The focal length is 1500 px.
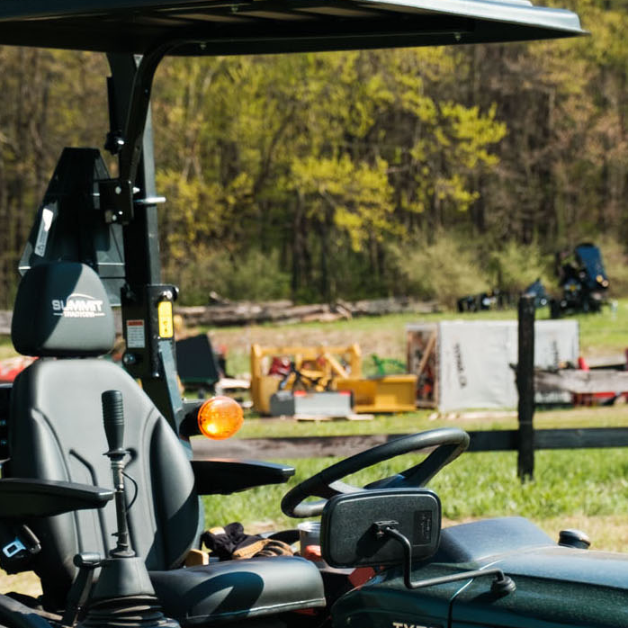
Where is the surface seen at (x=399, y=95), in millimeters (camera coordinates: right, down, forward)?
(2195, -5568, 38743)

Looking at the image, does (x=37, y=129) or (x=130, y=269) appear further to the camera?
(x=37, y=129)

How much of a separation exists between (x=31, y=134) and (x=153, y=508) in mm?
35254

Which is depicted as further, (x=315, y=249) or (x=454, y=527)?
(x=315, y=249)

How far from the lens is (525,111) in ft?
145

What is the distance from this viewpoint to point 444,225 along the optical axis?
146 feet

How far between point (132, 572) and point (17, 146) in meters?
36.6

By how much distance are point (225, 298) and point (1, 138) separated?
6.92 metres

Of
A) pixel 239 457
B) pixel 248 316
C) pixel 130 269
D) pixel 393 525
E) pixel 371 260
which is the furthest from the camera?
pixel 371 260

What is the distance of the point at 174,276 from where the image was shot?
36546 millimetres

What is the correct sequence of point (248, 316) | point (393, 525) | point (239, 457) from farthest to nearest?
point (248, 316)
point (239, 457)
point (393, 525)

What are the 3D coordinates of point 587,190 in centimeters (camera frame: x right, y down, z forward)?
(814, -368, 4508)

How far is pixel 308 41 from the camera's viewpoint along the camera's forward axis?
3990 mm

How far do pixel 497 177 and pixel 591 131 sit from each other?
2935 millimetres

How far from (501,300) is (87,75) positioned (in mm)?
11531

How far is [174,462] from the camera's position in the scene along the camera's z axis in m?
4.00

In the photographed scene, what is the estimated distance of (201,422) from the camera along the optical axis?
4.16 metres

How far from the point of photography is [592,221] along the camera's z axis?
45367mm

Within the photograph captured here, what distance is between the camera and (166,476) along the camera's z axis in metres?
3.98

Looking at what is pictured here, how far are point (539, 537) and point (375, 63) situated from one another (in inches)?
1397

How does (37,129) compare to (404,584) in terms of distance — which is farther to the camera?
(37,129)

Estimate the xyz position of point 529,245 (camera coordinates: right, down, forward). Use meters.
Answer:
(5.90, -1.88, 41.30)

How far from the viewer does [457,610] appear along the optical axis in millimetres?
2707
